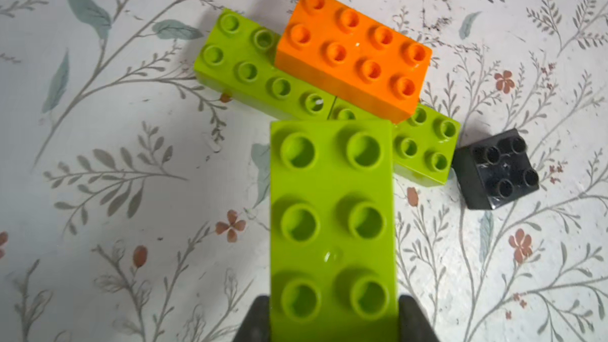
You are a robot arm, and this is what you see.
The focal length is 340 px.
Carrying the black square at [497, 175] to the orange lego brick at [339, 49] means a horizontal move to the left in the frame.
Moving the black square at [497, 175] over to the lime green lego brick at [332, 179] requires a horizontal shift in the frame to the left.
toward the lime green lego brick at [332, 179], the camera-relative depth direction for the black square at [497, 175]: closer
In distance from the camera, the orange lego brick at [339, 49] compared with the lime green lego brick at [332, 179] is farther.
